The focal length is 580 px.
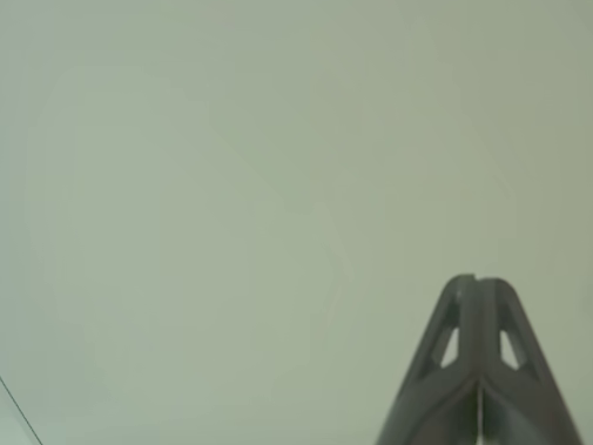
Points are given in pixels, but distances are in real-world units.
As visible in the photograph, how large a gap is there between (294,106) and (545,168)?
0.345m

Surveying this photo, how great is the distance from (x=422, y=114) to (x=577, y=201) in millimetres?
256

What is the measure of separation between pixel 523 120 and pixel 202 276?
0.520m

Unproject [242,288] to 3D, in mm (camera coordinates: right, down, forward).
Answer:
(-77, 99, 926)

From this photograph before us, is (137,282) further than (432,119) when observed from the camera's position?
Yes

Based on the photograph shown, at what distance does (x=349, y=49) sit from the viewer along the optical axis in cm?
72.7

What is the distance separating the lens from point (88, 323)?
1.008 m

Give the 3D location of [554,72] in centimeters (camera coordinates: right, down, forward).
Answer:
(32.0, -19.3, 68.2)

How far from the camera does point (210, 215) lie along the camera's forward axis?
34.36 inches

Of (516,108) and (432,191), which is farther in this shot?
(432,191)

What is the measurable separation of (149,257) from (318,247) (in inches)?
9.69

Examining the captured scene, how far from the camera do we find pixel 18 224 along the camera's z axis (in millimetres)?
935

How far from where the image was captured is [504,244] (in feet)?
2.659

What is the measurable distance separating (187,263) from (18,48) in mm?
339

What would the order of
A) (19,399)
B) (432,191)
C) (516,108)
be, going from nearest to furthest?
(516,108) → (432,191) → (19,399)

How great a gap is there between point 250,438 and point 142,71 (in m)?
0.656

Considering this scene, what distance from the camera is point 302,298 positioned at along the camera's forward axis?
0.917m

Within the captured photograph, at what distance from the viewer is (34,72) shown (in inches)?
32.30

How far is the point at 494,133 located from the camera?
736 mm

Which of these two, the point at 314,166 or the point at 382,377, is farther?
the point at 382,377

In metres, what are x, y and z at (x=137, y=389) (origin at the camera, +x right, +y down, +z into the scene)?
(-0.257, 0.281, 1.066)

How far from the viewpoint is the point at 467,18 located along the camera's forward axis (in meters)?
0.678

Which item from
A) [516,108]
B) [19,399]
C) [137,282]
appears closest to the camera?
[516,108]
